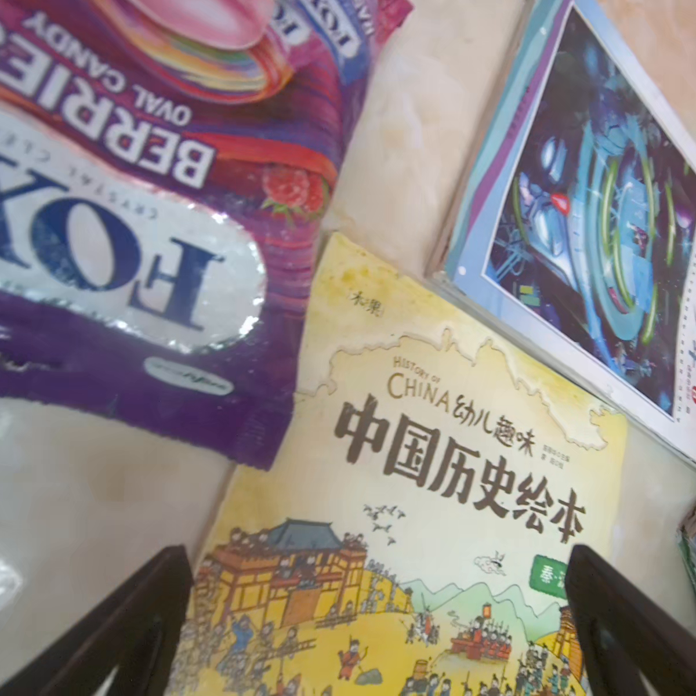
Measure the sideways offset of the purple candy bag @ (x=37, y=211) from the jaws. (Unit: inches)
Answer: left: 3 in
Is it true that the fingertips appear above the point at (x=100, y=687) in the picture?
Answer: yes
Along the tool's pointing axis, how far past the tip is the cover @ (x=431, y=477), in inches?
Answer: 2 in
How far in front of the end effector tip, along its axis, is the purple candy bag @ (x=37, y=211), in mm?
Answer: 26 mm
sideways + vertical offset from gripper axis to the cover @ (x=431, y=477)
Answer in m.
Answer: right: 0.02 m, then down: 0.03 m
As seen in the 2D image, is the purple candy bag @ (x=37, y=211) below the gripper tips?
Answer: no
